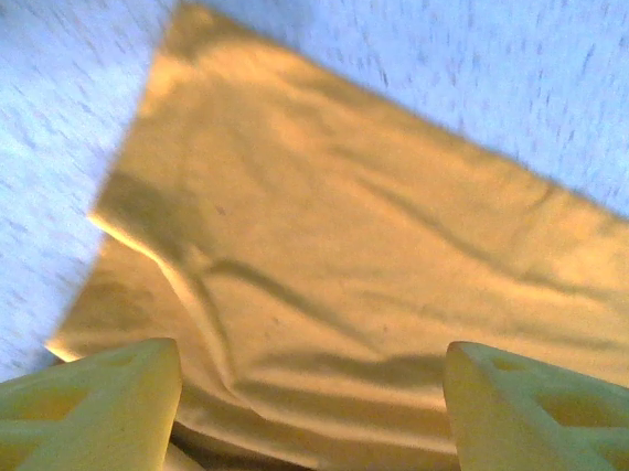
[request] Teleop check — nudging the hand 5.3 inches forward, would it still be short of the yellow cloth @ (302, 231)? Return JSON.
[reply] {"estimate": false}
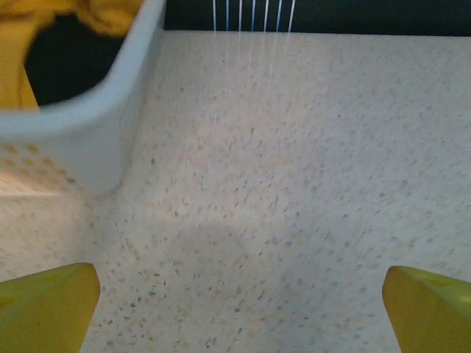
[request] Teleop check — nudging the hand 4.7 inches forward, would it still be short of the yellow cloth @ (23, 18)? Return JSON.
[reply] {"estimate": true}
